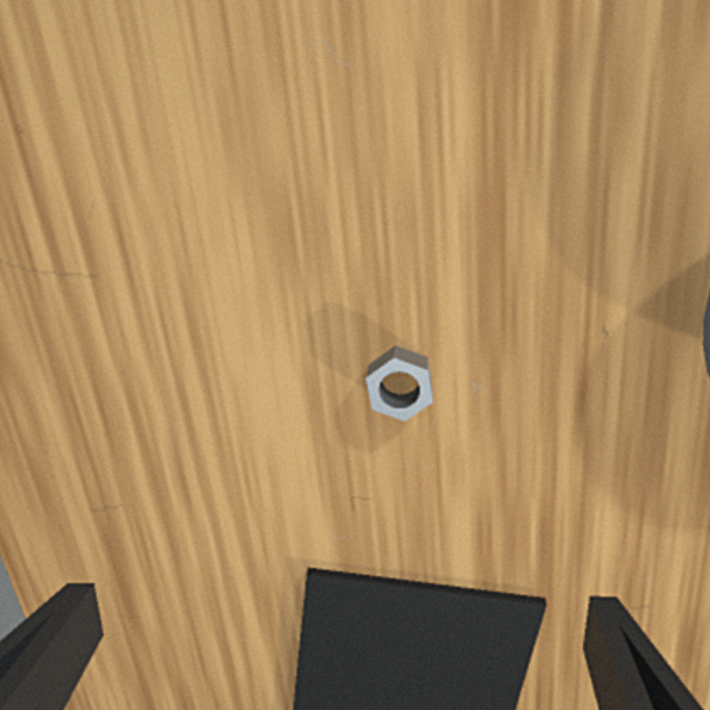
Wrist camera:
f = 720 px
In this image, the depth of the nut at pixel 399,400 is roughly 0.193 m.
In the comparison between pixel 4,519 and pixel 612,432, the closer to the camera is pixel 612,432.
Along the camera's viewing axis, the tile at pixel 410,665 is 0.233 m out.
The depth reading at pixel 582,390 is 0.191 m.
